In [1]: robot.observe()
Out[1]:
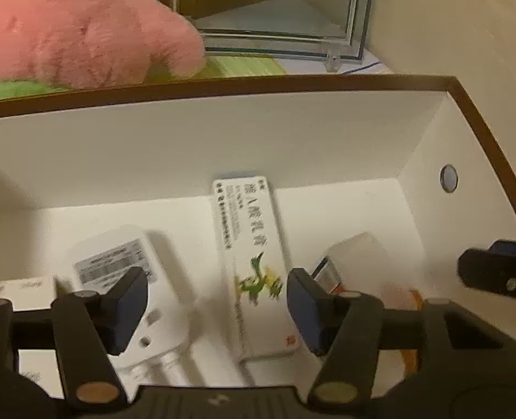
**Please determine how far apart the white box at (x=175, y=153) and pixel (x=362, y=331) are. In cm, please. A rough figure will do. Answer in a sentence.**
Taking depth into account, the white box at (x=175, y=153) and pixel (x=362, y=331) are 20 centimeters apart.

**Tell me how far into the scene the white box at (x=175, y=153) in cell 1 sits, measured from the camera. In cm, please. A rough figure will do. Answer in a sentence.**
Along the camera's viewing axis, the white box at (x=175, y=153) in cell 1 is 26 centimeters out.

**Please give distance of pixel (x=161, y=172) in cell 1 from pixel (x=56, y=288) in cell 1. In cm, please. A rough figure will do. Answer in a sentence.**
The Euclidean distance from pixel (x=161, y=172) in cell 1 to pixel (x=56, y=288) in cell 1 measures 10 centimeters.

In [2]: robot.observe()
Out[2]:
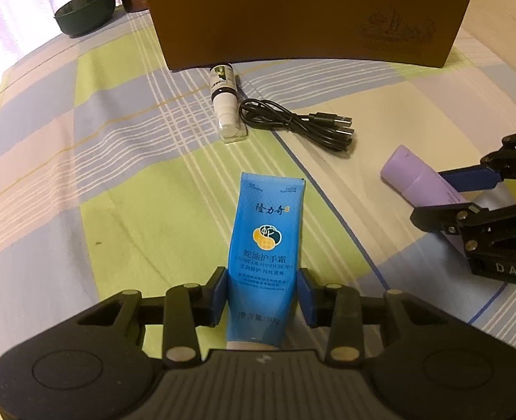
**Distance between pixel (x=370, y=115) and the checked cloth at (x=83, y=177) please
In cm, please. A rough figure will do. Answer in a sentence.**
The Euclidean distance from pixel (x=370, y=115) to the checked cloth at (x=83, y=177) measures 26 centimeters.

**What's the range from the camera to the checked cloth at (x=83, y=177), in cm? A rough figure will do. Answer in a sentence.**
In camera coordinates, the checked cloth at (x=83, y=177) has a depth of 21 centimeters.

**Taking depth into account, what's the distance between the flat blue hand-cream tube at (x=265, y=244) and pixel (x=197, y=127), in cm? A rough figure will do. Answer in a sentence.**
The distance from the flat blue hand-cream tube at (x=265, y=244) to pixel (x=197, y=127) is 13 centimeters.

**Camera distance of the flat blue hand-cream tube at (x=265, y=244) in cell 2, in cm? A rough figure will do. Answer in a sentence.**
Relative to the camera, the flat blue hand-cream tube at (x=265, y=244) in cell 2 sits at a depth of 16 centimeters.

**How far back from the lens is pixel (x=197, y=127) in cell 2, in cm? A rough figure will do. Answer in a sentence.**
The camera's distance to pixel (x=197, y=127) in cell 2 comes out to 23 centimeters.

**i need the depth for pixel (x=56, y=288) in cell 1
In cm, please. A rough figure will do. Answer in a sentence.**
Relative to the camera, pixel (x=56, y=288) in cell 1 sits at a depth of 22 centimeters.

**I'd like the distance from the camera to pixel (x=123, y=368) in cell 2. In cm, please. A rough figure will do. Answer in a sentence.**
Pixel (x=123, y=368) in cell 2 is at a depth of 5 centimeters.

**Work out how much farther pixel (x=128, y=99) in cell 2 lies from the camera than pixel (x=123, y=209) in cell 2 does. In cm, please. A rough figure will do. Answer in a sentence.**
From the camera, pixel (x=128, y=99) in cell 2 is more distant than pixel (x=123, y=209) in cell 2 by 6 centimeters.

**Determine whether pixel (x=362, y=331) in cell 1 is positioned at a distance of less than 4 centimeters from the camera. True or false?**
false

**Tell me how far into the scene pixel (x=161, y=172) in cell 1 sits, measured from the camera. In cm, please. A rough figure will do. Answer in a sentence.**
Along the camera's viewing axis, pixel (x=161, y=172) in cell 1 is 27 centimeters out.

